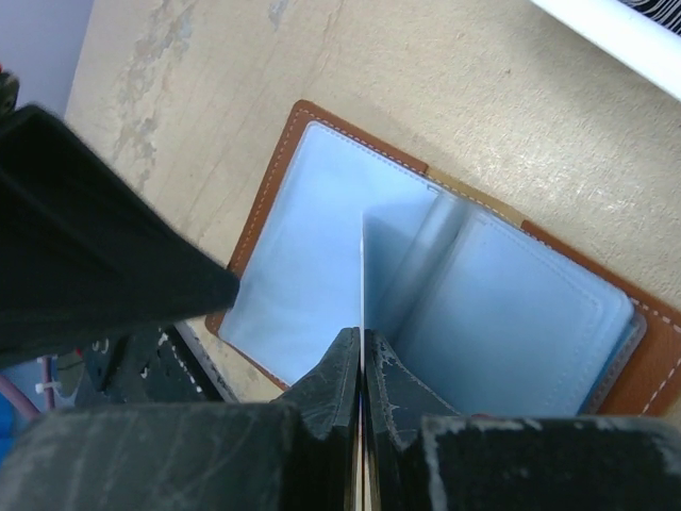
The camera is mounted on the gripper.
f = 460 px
**Depth ordering question: the surface at <175, 34> in front of the surface at <429, 246> relative to the camera? True or false?**
false

**Say the depth of the surface at <225, 374>.**
~0.248 m

**Checking: how far is the surface at <591, 273> from my camera right now?**
~0.123 m

**Using depth, how far is the surface at <591, 273> from the surface at <429, 246>?**
~0.048 m

**Please give distance of the surface at <225, 374> from the surface at <602, 113>.**
~0.210 m

**How far apart, point to point, are the surface at <175, 34> and the surface at <541, 117>?**
~0.289 m

